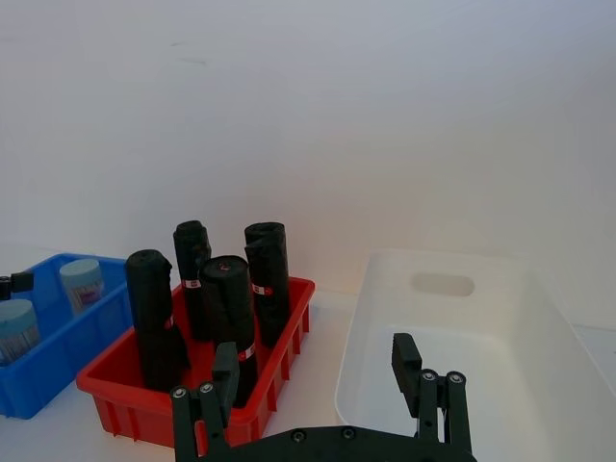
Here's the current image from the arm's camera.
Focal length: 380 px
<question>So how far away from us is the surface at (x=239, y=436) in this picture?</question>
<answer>Maybe 0.329 m.</answer>
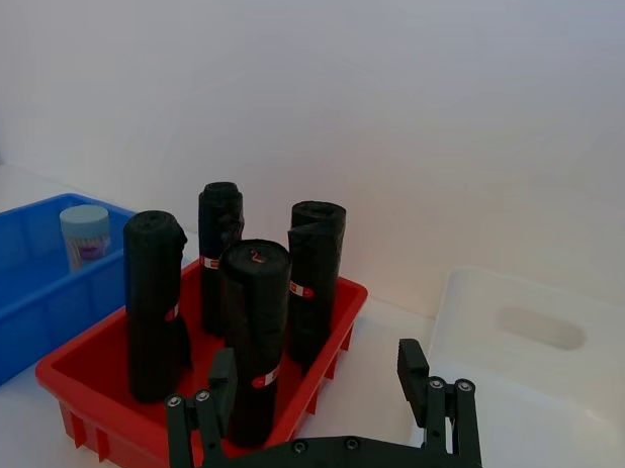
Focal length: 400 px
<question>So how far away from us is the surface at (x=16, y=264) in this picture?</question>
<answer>Maybe 0.472 m.</answer>
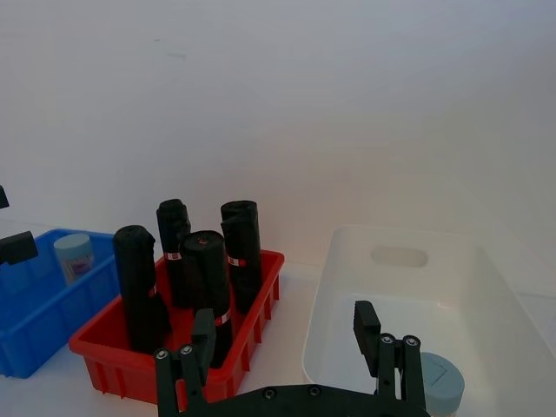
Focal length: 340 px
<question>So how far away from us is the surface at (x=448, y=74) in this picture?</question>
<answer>Maybe 0.456 m.</answer>
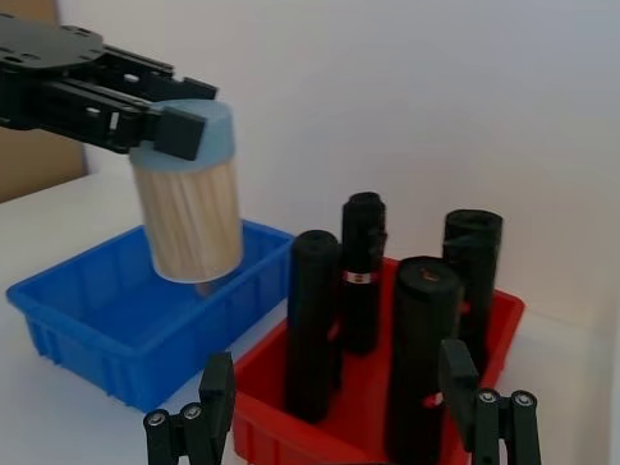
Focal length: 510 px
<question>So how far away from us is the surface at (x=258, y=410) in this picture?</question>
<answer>Maybe 0.350 m.</answer>
